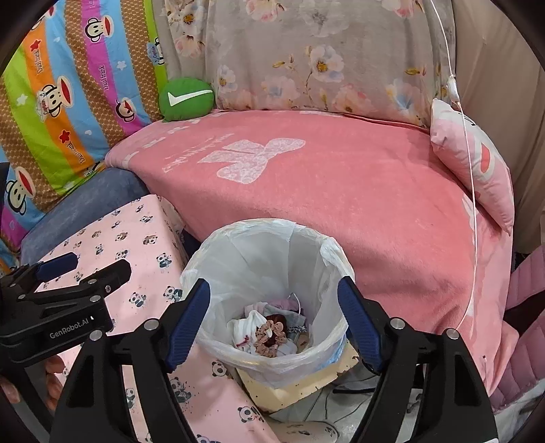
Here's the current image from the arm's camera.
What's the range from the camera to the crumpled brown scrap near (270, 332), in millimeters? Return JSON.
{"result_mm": 369}

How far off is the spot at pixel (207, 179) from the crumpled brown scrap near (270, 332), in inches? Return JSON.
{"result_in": 13.9}

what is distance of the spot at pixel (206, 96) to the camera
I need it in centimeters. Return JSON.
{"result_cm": 103.0}

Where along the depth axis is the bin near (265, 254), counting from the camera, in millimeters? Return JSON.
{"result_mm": 407}

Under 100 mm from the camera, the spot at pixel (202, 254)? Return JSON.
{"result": false}

